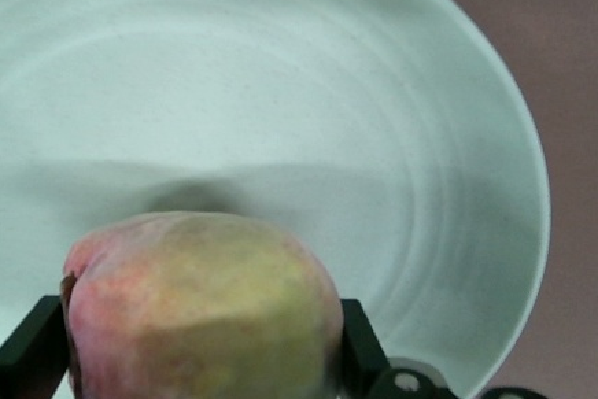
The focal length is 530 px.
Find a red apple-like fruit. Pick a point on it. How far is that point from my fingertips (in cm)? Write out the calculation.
Where the fingertips would meet: pixel (204, 317), depth ≈ 16.4 cm
Red apple-like fruit: pixel (203, 314), depth ≈ 11.0 cm
Forward = object depth − fingertip depth = 11.0 − 16.4 = -5.4 cm
Right of the fingertips ≈ 0.3 cm
Down from the fingertips ≈ -2.0 cm
Distance = √(forward² + right² + down²) = √((-5.4)² + 0.3² + (-2.0)²) = 5.8 cm
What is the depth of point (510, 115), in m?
0.15
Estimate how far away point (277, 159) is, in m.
0.17
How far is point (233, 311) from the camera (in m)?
0.11
